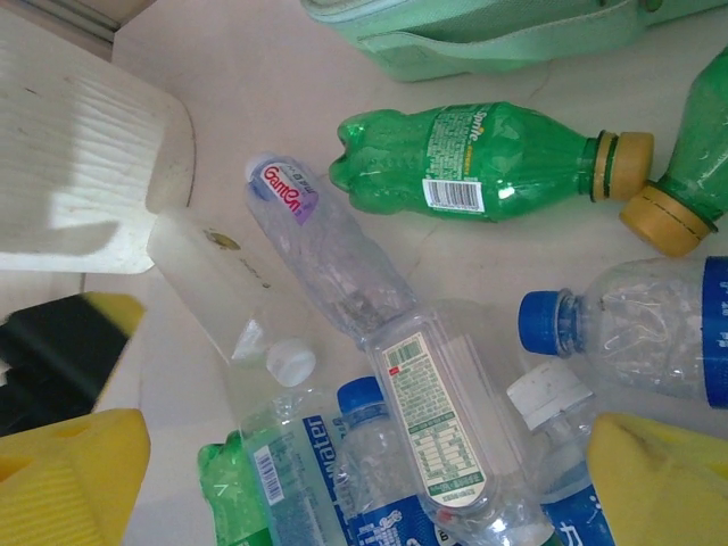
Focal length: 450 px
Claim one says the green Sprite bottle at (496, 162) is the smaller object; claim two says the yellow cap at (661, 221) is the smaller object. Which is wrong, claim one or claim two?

claim one

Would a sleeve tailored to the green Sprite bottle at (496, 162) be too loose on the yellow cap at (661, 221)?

yes

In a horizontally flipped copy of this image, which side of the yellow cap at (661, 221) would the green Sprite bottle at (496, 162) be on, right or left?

right

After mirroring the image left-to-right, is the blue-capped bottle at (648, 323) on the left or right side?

left

